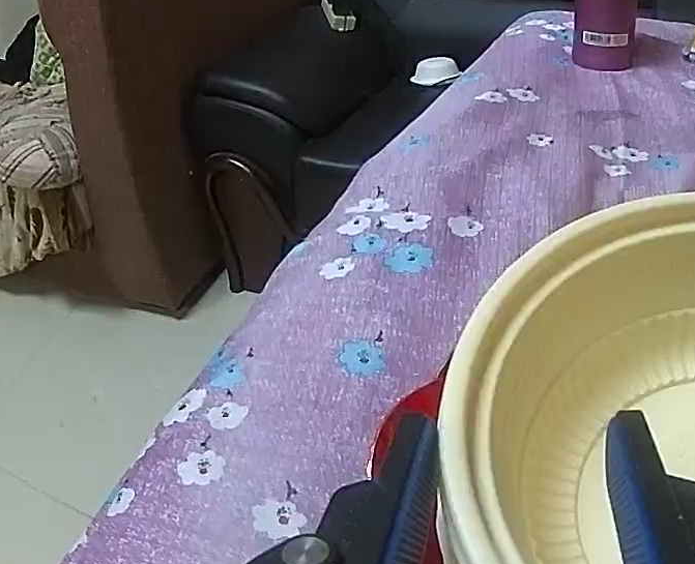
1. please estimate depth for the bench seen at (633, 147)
43.9 centimeters
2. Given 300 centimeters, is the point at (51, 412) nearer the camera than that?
yes
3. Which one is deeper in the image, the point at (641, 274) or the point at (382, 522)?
the point at (641, 274)
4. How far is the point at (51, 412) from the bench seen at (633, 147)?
141.4 centimeters
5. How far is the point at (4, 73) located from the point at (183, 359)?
181.1 centimeters
